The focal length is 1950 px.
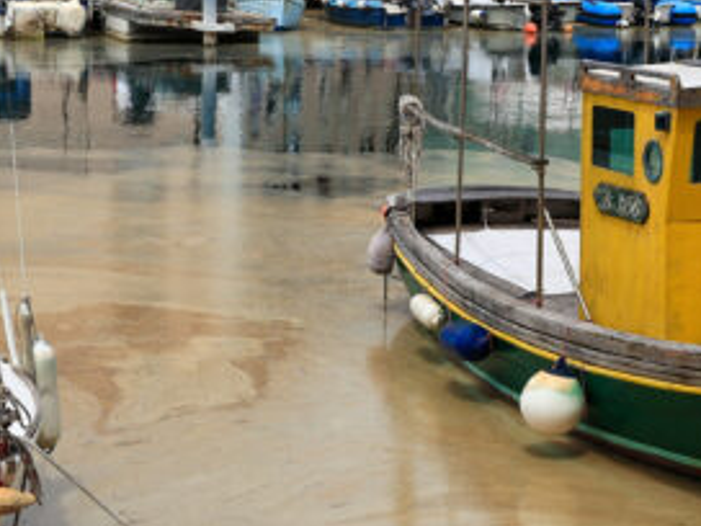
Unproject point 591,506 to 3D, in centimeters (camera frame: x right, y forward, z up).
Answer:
(139, 1134, -141)

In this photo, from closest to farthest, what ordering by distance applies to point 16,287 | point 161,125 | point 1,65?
point 16,287, point 161,125, point 1,65

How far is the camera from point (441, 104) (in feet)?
93.7

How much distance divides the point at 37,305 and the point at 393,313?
9.37 feet

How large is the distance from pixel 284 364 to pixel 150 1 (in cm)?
2307

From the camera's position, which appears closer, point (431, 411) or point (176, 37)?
point (431, 411)

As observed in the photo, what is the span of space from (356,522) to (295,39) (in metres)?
26.5

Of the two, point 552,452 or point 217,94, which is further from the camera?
point 217,94

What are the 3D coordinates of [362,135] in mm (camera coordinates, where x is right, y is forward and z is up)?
(150, 25366, 1659)

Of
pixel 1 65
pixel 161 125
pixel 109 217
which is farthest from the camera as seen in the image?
pixel 1 65

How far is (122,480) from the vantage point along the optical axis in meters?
11.7

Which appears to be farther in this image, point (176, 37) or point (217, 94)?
point (176, 37)

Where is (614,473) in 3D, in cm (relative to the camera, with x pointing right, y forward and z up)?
(160, 1187, -127)

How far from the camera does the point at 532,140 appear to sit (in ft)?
84.2

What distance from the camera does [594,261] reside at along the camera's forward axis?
12.0 m

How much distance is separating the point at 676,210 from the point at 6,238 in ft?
28.4

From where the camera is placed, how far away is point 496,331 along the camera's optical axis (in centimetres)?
1271

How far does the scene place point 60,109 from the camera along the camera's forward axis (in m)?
27.0

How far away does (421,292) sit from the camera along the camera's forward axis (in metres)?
14.5

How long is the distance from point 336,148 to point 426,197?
866cm

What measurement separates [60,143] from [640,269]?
13.7m

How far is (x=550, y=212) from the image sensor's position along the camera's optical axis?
15.5 m

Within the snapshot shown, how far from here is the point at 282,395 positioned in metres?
13.5
